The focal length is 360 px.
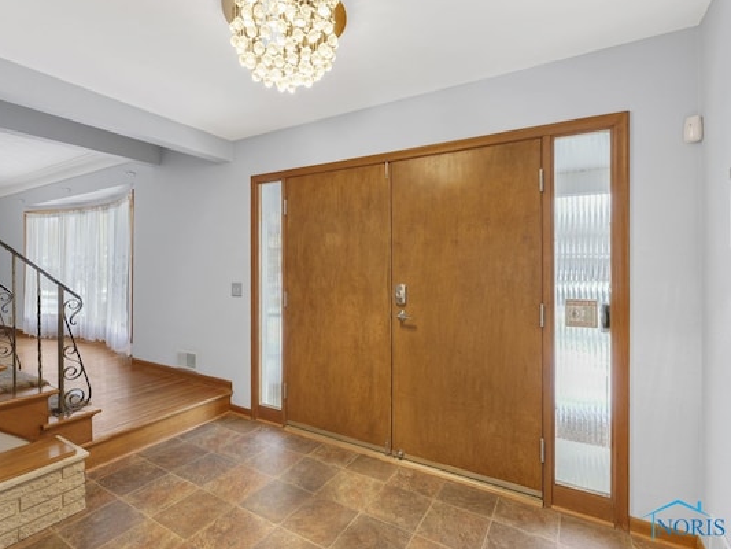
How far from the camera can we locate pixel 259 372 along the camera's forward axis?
3237mm

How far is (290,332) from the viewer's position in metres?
3.07

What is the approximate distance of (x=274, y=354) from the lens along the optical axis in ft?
10.5

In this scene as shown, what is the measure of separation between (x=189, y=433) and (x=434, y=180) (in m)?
2.80

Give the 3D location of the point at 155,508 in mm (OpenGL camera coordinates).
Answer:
(-1207, -1342, -2051)

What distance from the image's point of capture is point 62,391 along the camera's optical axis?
2.42 m

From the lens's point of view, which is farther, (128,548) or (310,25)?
(128,548)

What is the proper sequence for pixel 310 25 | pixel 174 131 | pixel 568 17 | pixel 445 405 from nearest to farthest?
1. pixel 310 25
2. pixel 568 17
3. pixel 445 405
4. pixel 174 131

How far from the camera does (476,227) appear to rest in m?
2.28

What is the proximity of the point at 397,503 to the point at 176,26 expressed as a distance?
2.82 meters

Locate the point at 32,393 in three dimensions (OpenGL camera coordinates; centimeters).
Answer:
(-215, -76, -228)

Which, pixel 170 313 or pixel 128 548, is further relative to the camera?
pixel 170 313

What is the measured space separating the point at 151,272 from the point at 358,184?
281 centimetres

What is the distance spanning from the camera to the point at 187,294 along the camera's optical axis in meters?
3.73

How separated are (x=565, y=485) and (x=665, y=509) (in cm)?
44

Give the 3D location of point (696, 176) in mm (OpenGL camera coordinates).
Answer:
(1606, 478, -1791)

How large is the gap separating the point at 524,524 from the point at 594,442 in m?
0.59

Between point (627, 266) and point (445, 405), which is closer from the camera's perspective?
point (627, 266)

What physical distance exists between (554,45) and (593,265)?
3.94 ft

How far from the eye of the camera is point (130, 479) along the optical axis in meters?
2.32

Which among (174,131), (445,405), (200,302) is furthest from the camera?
(200,302)

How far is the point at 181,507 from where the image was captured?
6.79 ft

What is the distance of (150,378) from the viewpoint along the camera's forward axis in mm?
3777
